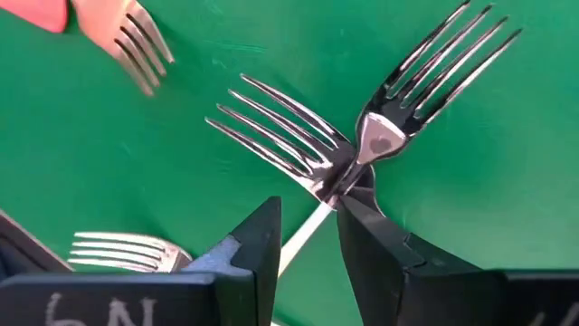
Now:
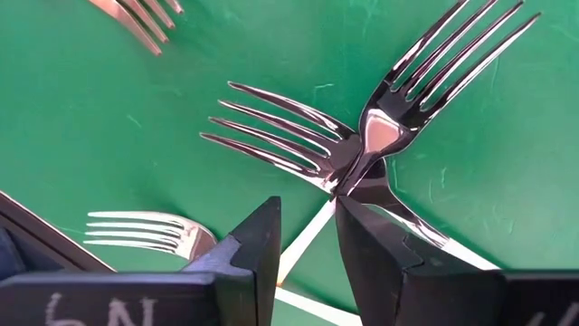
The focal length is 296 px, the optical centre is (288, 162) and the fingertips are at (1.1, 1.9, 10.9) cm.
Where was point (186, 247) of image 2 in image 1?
[166, 268]
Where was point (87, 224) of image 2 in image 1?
[72, 243]
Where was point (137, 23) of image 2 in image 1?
[133, 65]
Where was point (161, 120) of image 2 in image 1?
[152, 148]
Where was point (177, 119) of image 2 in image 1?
[167, 147]
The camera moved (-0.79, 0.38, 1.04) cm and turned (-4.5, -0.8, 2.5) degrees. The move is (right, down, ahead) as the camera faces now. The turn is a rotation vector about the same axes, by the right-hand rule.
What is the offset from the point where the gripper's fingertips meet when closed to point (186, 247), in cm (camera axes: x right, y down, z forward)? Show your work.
Match in image 1: (166, 268)
Lens distortion: small
Without the rotation = (166, 268) rotated by (4.5, 0.8, -2.5) degrees = (178, 247)
Disparity in x = 178 - 186 = -8 px, too small to triangulate
Estimated depth ≈ 13.6 cm
Right of the camera = (x - centre x) * depth / focal length = (186 - 288) * 13.6 / 296 = -4.7 cm
Down from the camera = (y - centre y) * depth / focal length = (247 - 162) * 13.6 / 296 = 3.9 cm
Offset = (right, down, depth) - fingertips = (-4.7, 3.9, 13.6) - (1.1, 1.9, 10.9) = (-5.8, 2.0, 2.7) cm
Would closing now pinch that exact spot? no
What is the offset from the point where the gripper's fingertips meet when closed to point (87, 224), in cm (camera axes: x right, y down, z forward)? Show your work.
Match in image 1: (72, 243)
Lens distortion: small
Without the rotation = (72, 243) rotated by (4.5, 0.8, -2.5) degrees = (85, 227)
Disparity in y = 227 - 224 = 3 px, too small to triangulate
Estimated depth ≈ 14.7 cm
Right of the camera = (x - centre x) * depth / focal length = (87 - 288) * 14.7 / 296 = -10.0 cm
Down from the camera = (y - centre y) * depth / focal length = (224 - 162) * 14.7 / 296 = 3.1 cm
Offset = (right, down, depth) - fingertips = (-10.0, 3.1, 14.7) - (1.1, 1.9, 10.9) = (-11.1, 1.2, 3.8) cm
Would closing now pinch that exact spot? no
